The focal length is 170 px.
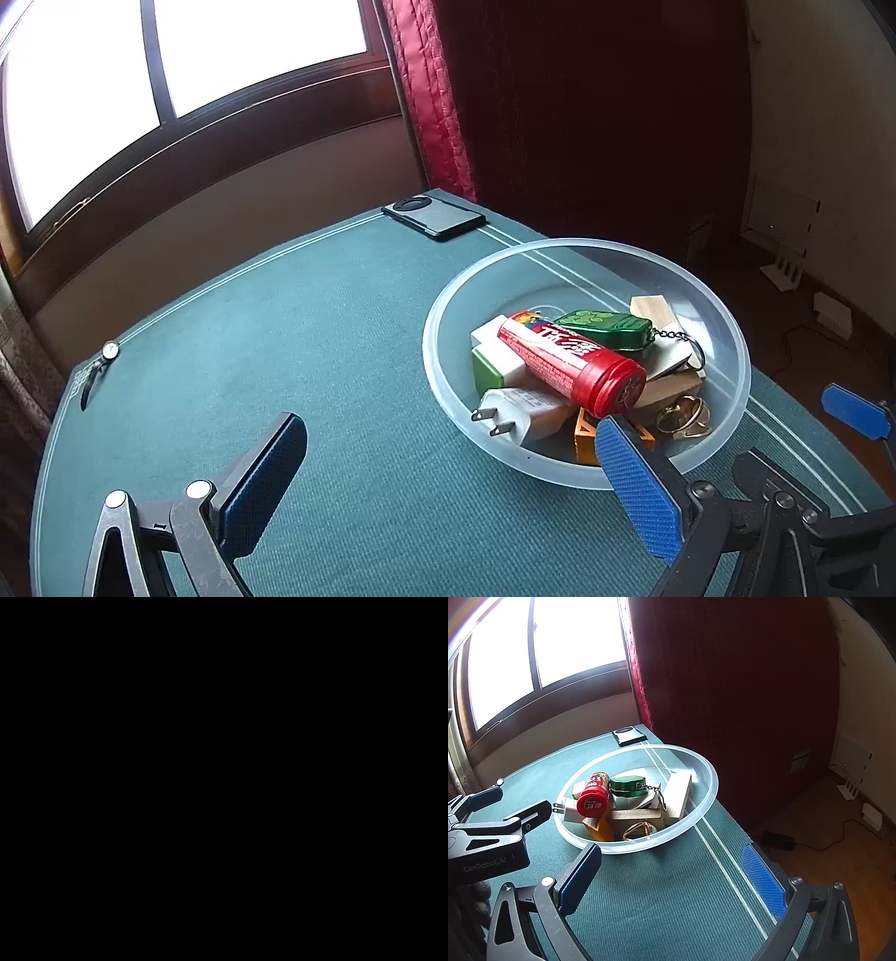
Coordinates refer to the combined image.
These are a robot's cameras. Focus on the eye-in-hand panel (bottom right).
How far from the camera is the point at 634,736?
1.465 ft

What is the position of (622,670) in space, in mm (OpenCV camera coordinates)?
(-214, -522, 572)

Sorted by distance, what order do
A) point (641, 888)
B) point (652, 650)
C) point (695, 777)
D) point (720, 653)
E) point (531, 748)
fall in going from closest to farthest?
point (641, 888) → point (695, 777) → point (652, 650) → point (720, 653) → point (531, 748)

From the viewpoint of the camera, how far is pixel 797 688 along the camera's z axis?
0.599 m

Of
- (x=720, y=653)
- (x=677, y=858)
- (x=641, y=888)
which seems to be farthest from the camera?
(x=720, y=653)

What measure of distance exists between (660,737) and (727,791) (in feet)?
1.256

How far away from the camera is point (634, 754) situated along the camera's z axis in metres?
0.318

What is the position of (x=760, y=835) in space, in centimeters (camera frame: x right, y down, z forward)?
(52.0, 24.8, 91.3)

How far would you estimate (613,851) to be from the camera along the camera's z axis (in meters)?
0.139

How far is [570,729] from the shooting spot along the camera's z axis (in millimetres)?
619

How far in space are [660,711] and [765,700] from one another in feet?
1.507

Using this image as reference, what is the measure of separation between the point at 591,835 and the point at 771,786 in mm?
936

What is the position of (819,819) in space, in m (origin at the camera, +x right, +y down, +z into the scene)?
(1.056, 0.187, 0.904)

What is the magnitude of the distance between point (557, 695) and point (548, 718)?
4.37 inches

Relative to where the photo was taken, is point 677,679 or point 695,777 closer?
point 695,777

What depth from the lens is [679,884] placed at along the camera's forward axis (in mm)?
144

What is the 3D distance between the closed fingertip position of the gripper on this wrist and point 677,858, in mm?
47

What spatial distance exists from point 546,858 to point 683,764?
262mm

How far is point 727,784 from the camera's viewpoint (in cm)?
71.3

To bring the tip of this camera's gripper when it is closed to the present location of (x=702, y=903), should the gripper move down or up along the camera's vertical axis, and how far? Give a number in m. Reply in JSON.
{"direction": "down", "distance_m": 0.058}

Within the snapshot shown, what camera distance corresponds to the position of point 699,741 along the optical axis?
1.871ft

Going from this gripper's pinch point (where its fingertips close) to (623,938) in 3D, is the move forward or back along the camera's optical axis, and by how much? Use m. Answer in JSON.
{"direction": "back", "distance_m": 0.026}

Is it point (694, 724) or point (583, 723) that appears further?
point (583, 723)

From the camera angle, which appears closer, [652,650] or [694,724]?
[652,650]

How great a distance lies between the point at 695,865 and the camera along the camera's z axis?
0.158m

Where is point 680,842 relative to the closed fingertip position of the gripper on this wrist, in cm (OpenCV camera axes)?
(0.7, 1.6, 5.3)

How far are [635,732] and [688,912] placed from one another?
1.542ft
